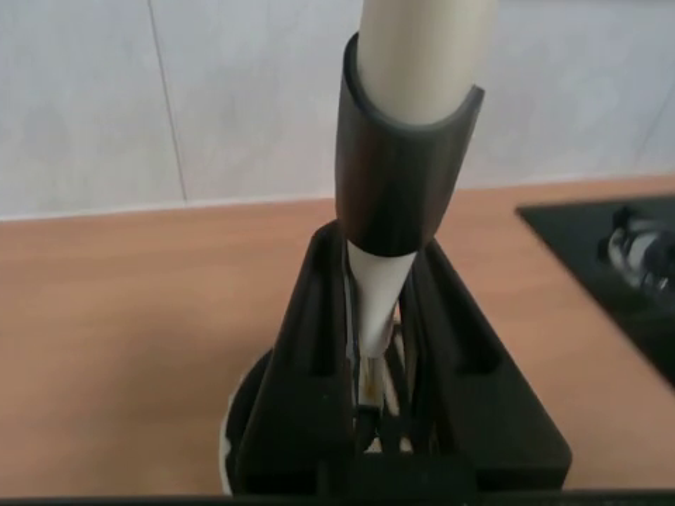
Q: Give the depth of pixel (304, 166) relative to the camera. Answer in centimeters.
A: 70 cm
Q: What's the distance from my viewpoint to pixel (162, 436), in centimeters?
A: 38 cm
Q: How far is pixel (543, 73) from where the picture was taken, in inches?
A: 25 in
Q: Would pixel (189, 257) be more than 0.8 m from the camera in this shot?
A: No
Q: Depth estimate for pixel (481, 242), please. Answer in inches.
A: 24 in
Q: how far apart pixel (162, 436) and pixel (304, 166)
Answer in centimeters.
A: 44 cm
